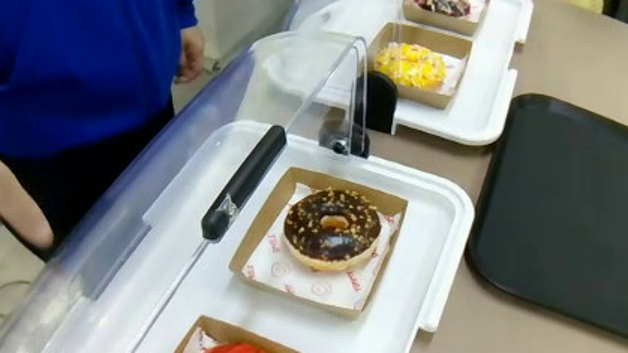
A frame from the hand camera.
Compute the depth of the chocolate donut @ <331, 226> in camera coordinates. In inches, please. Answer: The chocolate donut @ <331, 226> sits about 20.5 inches away.
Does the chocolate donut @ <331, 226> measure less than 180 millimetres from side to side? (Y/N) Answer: Y.
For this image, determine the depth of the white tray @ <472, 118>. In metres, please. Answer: I'd estimate 0.654 metres.
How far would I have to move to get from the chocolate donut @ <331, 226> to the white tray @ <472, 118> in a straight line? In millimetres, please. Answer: Close to 272 millimetres.
